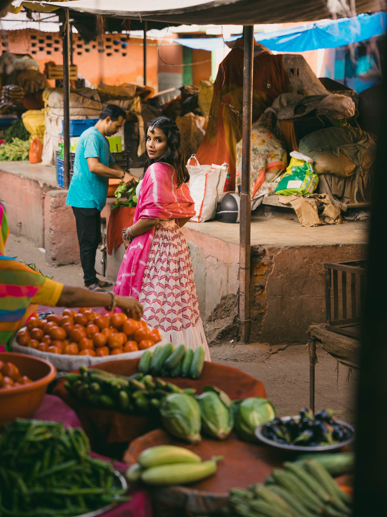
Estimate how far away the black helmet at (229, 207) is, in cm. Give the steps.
Opposite edges: (230, 192), (230, 222)
Actual size ~ 36.1 cm
Size in the image = 222 - 192 = 30 px
Focal length ~ 560 px
Distance = focal length * actual size / size in the image = 560 * 36.1 / 30 = 673.9 cm
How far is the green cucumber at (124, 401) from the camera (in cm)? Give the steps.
Opposite edges: (121, 390), (125, 410)
Actual size ~ 7.6 cm
Size in the image = sqrt((125 - 121)**2 + (410 - 390)**2) = 20 px
Distance = focal length * actual size / size in the image = 560 * 7.6 / 20 = 212.8 cm
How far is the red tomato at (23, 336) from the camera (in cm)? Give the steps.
Opposite edges: (23, 327), (23, 345)
Actual size ~ 8.5 cm
Size in the image = 345 - 327 = 18 px
Distance = focal length * actual size / size in the image = 560 * 8.5 / 18 = 264.4 cm
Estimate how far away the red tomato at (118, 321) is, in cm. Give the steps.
Opposite edges: (110, 319), (127, 319)
Actual size ~ 8.5 cm
Size in the image = 127 - 110 = 17 px
Distance = focal length * actual size / size in the image = 560 * 8.5 / 17 = 280.0 cm
